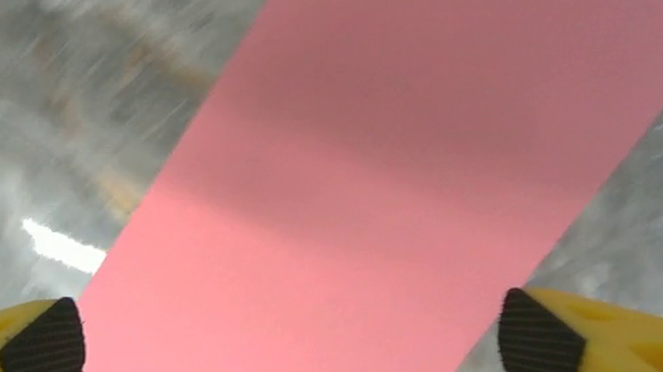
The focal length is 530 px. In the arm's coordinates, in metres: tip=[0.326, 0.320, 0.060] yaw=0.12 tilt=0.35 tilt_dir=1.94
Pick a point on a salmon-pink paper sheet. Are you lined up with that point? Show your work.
Salmon-pink paper sheet: pixel (451, 69)
Going straight down, the gripper lands at: (304, 237)
Error right in the image ≈ 0.038 m
Error up in the image ≈ 0.044 m
Image right, in the arm's axes = (cos(yaw), sin(yaw)) = (cos(0.12), sin(0.12)) = (0.993, 0.120)
Image up, in the arm's axes = (-sin(yaw), cos(yaw)) = (-0.120, 0.993)
Move = error right × image right + error up × image up = 0.038 × (0.993, 0.120) + 0.044 × (-0.120, 0.993) = (0.032, 0.048) m
Goal = tip + move = (0.326, 0.320) + (0.032, 0.048) = (0.358, 0.368) m
Length of the move = √(0.032² + 0.048²) = 0.058 m
Lined up (within 0.02 m)? 0.058 ≥ 0.02, so no
